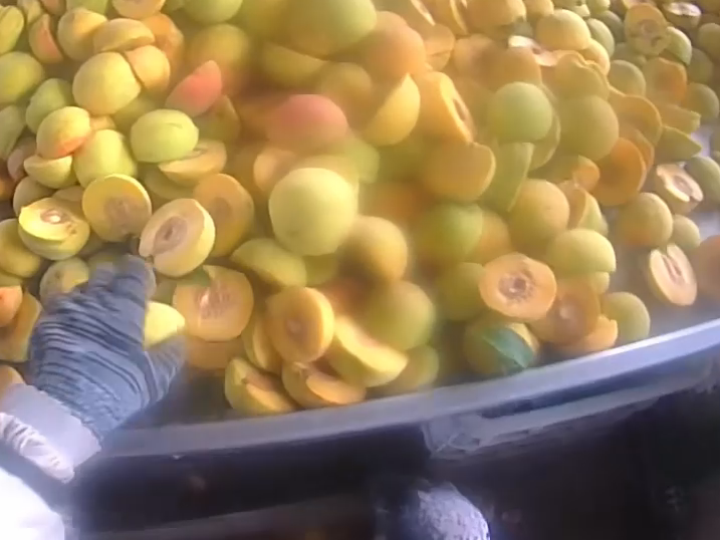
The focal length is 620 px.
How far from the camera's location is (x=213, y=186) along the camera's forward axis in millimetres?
495

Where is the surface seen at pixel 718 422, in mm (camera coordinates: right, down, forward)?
(516, 215, 750)

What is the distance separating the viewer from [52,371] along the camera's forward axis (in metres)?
0.354

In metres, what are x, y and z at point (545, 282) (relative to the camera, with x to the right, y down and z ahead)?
(0.148, 0.011, 0.476)

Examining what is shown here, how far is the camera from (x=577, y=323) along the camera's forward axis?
0.501m

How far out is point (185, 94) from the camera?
0.529 m

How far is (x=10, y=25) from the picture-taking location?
52.6 centimetres

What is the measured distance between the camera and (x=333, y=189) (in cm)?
46.2

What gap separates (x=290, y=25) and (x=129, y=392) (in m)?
0.385

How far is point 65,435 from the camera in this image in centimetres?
32.8

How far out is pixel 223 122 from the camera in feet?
1.804

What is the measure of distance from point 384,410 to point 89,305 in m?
0.228

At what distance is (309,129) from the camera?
0.516 m

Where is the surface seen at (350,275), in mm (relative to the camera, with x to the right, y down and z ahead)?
(-7, 5, 514)
